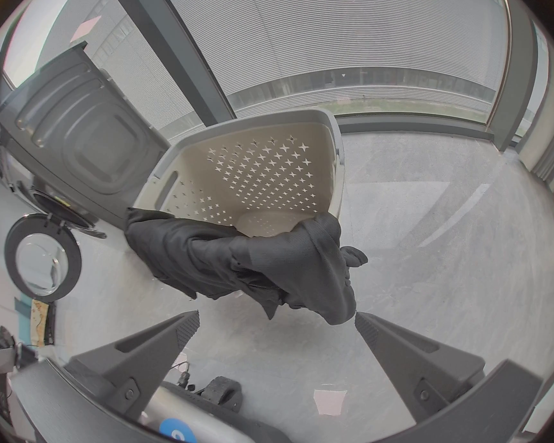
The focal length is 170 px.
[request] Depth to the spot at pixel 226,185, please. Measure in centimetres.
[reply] Around 49.5 centimetres.
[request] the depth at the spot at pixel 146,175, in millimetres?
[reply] Around 495 millimetres.
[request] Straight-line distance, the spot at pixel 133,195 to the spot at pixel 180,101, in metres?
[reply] Around 0.552 metres.
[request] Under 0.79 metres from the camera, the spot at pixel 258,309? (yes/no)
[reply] Yes.
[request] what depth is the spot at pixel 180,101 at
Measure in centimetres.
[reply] Around 65.2 centimetres.
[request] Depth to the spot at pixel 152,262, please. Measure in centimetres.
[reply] Around 23.6 centimetres.
